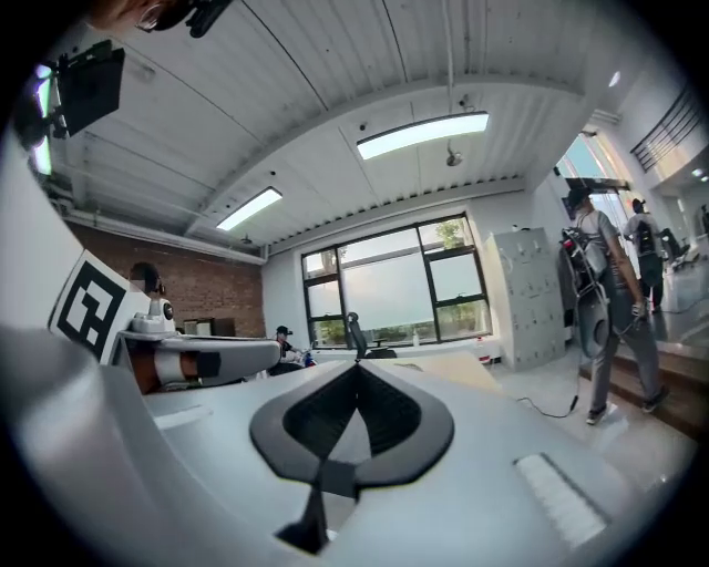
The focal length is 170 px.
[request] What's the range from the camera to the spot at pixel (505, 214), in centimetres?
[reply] 204.2
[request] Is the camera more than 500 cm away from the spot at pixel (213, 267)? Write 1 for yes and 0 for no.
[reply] 0
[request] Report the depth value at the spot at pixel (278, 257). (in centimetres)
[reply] 351.7
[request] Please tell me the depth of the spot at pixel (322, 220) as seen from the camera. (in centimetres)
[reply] 293.7
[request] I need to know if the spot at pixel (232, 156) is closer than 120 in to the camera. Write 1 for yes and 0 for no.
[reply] 1
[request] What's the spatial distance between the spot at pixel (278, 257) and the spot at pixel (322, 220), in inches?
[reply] 55.6
